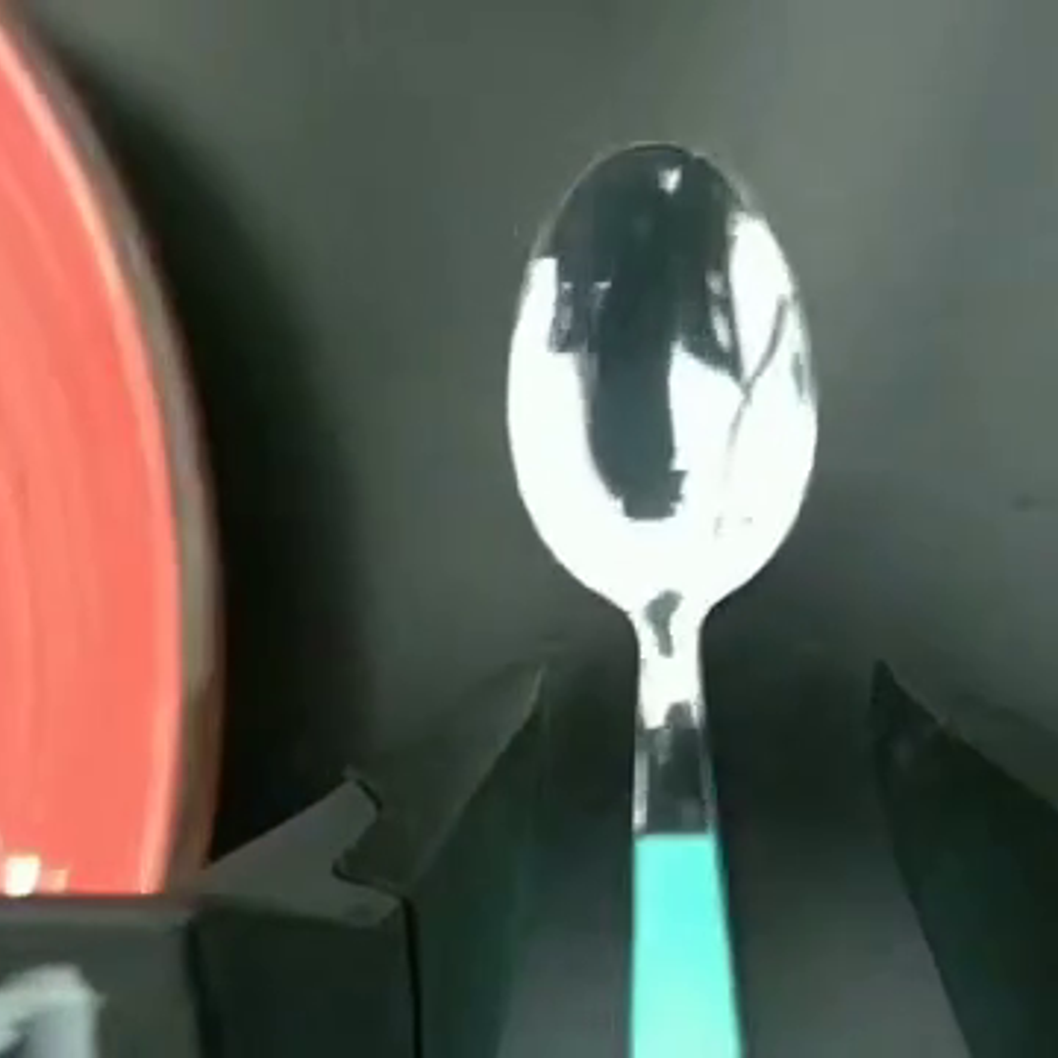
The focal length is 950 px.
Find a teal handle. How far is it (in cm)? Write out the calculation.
Pixel: (680, 980)
Opposite edges: (636, 944), (727, 944)
Size in pixels = 727 - 636 = 91 px
True size: about 1.1 cm
Distance from the camera = focal length * true size / size in pixels = 950 * 1.1 / 91 = 11.5 cm
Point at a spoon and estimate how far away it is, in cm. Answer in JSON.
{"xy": [659, 383], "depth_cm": 11.2}
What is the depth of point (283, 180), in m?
0.131
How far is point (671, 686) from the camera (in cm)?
11.7
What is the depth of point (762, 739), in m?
0.121
